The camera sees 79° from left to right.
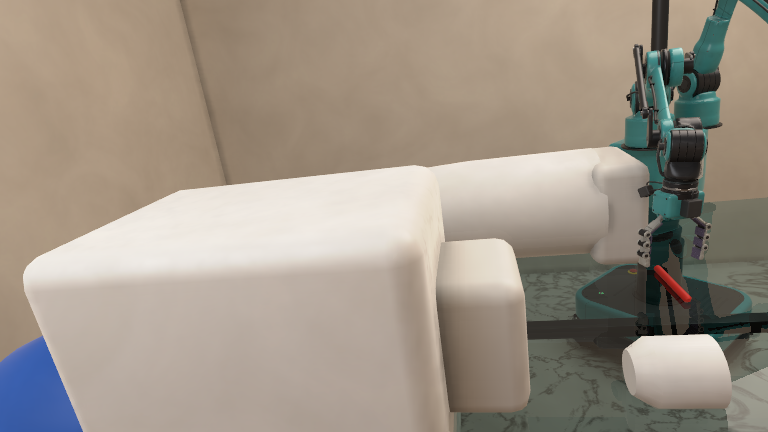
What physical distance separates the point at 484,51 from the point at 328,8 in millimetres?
868

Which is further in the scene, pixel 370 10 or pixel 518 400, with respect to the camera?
pixel 370 10

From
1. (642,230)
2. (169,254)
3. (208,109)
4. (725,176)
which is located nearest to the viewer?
(169,254)

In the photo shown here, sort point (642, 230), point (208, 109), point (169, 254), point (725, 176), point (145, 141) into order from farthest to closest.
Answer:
point (208, 109)
point (725, 176)
point (145, 141)
point (642, 230)
point (169, 254)

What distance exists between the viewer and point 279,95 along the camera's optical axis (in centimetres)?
270.4

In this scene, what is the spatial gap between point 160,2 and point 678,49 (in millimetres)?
2410

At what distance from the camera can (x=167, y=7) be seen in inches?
98.73

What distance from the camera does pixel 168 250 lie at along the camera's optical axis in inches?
23.19

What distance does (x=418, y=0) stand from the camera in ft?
7.943

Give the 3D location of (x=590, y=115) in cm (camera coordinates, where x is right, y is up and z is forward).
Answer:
(109.4, 53.2, 246.3)

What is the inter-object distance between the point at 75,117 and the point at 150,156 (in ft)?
1.428

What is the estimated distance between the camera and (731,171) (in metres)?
2.437

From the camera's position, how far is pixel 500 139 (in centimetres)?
257.9

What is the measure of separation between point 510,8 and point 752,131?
137.9 cm

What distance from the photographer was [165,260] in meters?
0.581

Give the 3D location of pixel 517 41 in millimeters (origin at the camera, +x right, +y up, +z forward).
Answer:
(691, 903, 2406)

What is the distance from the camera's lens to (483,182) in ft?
3.887

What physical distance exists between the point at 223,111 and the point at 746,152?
9.435 ft

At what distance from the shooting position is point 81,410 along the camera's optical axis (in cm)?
67.6

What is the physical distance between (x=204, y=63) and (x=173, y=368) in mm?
2486

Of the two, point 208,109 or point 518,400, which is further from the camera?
point 208,109

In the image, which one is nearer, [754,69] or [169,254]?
[169,254]

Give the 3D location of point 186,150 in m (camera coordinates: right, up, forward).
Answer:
(-1.090, 0.361, 2.565)
